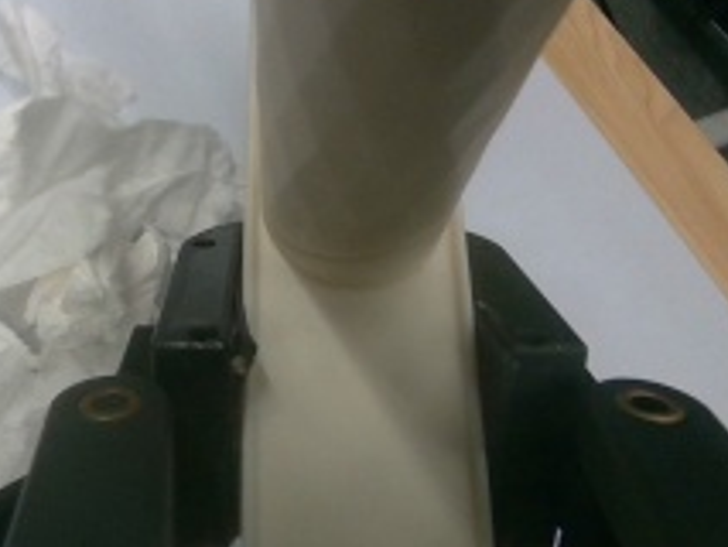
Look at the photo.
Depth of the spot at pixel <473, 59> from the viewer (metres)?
0.055

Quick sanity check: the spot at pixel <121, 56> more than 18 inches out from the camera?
no

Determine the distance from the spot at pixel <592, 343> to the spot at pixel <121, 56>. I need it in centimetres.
17.7

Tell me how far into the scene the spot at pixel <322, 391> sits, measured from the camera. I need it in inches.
3.3

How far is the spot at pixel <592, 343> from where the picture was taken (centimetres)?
25.5

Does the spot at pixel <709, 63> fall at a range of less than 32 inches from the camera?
no

